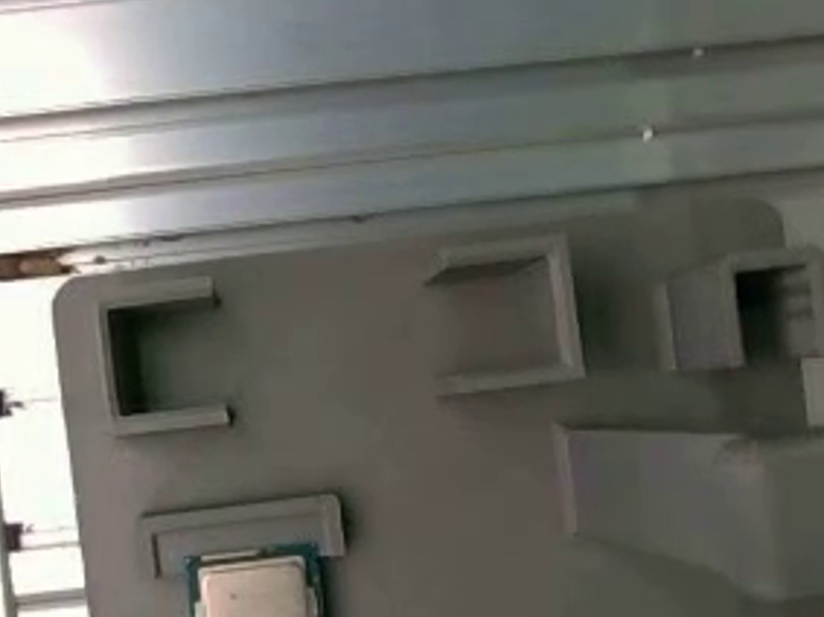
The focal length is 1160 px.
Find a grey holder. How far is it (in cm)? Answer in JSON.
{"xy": [790, 516], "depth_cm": 20.1}
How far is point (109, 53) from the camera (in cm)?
34.2
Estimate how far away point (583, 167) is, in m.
0.347
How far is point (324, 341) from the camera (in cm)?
33.8
